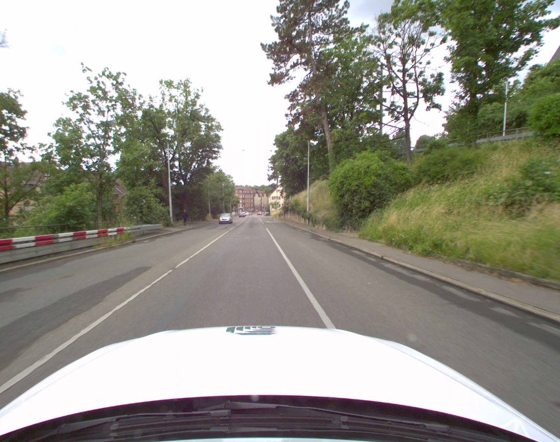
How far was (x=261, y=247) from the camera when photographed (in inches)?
510

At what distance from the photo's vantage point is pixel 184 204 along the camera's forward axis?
42.0 meters

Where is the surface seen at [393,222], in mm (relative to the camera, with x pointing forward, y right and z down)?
(12763, 4480, 36)

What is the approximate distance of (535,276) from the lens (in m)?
6.43

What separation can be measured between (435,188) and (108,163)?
21631 millimetres

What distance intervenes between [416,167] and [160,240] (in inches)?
658

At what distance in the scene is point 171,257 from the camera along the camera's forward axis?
994cm

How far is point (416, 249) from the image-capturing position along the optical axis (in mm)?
10781

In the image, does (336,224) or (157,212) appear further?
(157,212)

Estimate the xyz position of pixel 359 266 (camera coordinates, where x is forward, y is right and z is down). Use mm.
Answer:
(8734, 2151, 1221)

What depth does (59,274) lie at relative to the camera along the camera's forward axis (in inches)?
283

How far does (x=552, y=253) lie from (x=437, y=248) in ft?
9.74

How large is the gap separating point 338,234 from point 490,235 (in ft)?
35.9

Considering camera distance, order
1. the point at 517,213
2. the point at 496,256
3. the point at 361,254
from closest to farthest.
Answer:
1. the point at 496,256
2. the point at 361,254
3. the point at 517,213

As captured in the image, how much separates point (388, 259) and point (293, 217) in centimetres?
3641

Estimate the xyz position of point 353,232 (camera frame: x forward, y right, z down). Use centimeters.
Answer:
(2071, 476, 69)

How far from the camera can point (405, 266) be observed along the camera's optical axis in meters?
8.81

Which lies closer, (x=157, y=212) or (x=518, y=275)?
(x=518, y=275)

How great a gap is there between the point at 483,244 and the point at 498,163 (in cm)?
1251

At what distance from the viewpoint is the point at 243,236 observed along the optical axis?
18.8 meters

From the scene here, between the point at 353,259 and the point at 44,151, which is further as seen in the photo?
the point at 44,151

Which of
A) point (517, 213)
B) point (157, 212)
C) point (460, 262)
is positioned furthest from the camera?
point (157, 212)

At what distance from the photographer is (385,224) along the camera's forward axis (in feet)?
44.6
